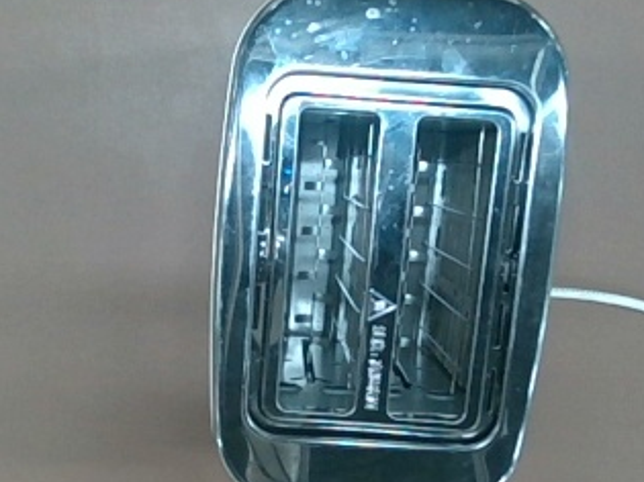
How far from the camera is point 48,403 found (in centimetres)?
54.2

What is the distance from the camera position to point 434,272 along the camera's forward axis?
1.437 feet

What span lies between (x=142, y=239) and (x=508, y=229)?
0.875ft

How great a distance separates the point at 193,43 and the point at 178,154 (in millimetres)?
72

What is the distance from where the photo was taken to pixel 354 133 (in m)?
0.371

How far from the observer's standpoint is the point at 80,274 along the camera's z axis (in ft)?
1.754

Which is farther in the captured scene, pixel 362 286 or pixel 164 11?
pixel 164 11

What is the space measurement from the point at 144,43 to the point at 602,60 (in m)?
0.302

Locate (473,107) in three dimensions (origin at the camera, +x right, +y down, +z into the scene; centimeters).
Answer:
(6.5, -5.8, 35.5)

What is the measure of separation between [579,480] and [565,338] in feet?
0.352

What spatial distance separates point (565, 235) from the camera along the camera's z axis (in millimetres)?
555

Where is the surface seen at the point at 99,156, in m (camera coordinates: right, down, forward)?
(-0.150, -0.057, 0.528)

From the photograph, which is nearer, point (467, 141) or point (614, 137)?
point (467, 141)

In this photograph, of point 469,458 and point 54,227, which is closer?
point 469,458

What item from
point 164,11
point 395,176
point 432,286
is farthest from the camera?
point 164,11

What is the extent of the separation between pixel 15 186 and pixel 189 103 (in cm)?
13.1

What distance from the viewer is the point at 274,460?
1.209 feet

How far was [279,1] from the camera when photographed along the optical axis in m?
0.354

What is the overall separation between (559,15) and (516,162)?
0.221 meters

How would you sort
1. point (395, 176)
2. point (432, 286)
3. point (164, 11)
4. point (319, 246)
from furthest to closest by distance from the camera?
point (164, 11), point (432, 286), point (319, 246), point (395, 176)

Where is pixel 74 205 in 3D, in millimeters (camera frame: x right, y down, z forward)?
(-168, -24, 530)

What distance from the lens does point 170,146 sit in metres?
0.531

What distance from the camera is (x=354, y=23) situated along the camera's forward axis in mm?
349
